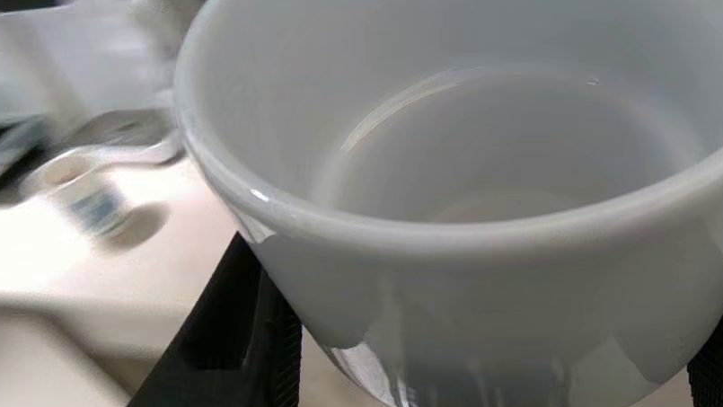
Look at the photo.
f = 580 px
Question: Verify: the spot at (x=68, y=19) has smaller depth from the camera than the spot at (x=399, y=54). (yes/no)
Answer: no

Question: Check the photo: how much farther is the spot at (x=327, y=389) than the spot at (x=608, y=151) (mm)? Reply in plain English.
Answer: Along the optical axis, the spot at (x=327, y=389) is offset behind the spot at (x=608, y=151) by 774 mm.

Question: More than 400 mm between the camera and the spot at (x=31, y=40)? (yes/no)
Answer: yes

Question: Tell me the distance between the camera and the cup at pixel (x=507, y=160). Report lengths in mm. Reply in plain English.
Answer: The distance between the lens and the cup at pixel (x=507, y=160) is 125 mm.

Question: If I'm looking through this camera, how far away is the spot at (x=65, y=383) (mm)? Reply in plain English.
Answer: As far as I can tell, the spot at (x=65, y=383) is 812 mm from the camera.

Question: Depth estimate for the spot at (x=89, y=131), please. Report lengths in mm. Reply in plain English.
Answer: Looking through the camera, the spot at (x=89, y=131) is about 883 mm away.

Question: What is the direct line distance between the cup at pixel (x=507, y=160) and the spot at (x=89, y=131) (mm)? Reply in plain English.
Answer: Measured point to point, the cup at pixel (x=507, y=160) and the spot at (x=89, y=131) are 867 mm apart.

